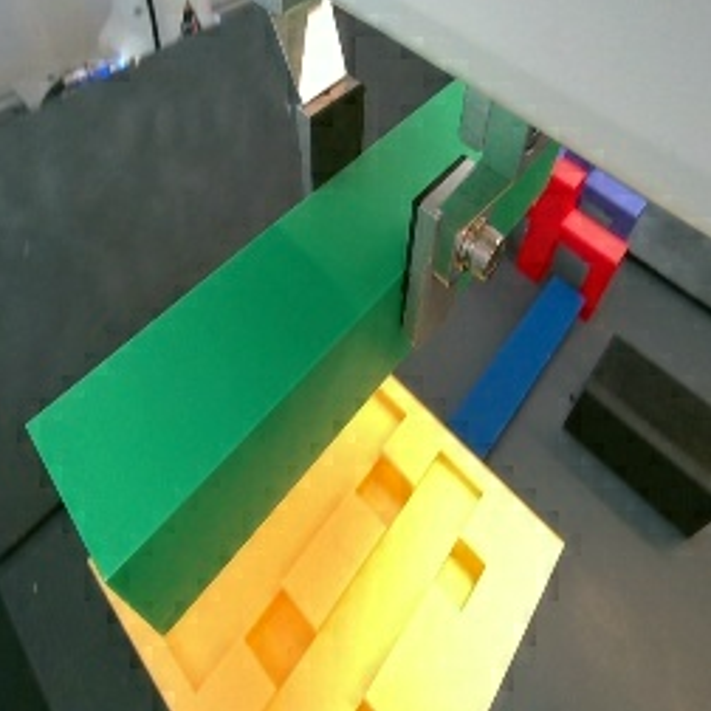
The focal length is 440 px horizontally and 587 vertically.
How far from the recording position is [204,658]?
10.68 inches

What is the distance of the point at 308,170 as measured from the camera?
15.1 centimetres

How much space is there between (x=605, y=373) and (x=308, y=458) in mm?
397

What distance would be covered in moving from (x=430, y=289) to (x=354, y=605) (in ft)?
0.692

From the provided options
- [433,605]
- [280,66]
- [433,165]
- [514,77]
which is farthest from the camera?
[280,66]

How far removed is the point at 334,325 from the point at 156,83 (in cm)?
35.2

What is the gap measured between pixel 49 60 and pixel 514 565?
2.930 feet

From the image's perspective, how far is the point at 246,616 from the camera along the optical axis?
0.932 ft

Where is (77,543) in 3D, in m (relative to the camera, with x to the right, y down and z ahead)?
(-0.218, 0.111, 0.339)

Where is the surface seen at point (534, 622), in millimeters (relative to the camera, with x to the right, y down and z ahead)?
(137, 153, 337)

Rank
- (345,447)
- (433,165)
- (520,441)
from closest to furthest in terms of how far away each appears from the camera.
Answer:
(433,165) < (345,447) < (520,441)

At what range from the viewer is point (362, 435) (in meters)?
0.353

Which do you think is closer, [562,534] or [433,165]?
[433,165]

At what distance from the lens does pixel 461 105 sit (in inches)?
7.38

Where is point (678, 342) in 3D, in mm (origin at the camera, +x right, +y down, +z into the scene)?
(353, -10, 486)

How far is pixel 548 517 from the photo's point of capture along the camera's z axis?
0.378 m

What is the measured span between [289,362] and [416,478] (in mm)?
227

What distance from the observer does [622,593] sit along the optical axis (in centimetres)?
35.2

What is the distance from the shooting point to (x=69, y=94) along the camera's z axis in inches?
13.50

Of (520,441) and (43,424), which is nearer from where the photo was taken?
(43,424)

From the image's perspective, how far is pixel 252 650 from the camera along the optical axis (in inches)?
11.32

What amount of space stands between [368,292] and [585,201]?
0.488 meters

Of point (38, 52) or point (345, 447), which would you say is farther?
point (38, 52)
